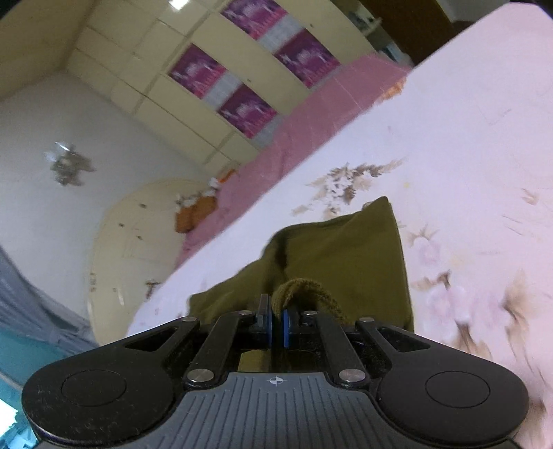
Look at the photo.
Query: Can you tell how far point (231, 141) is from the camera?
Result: Roughly 7.5 feet.
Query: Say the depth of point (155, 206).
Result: Roughly 5.8 feet.
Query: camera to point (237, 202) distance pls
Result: Roughly 5.3 feet.
